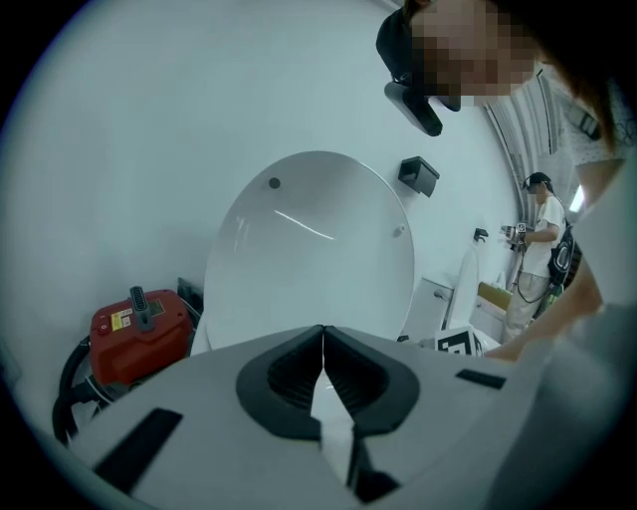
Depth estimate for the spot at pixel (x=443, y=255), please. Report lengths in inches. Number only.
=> 34.5
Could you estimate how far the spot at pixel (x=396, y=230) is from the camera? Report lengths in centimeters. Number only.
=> 28.6
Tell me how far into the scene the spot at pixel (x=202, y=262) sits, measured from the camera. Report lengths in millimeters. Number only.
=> 464
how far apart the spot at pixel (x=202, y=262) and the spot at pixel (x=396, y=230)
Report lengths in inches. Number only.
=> 24.1
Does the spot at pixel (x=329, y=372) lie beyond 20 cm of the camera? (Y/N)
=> N.
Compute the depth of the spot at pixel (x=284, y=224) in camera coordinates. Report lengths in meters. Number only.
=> 0.205
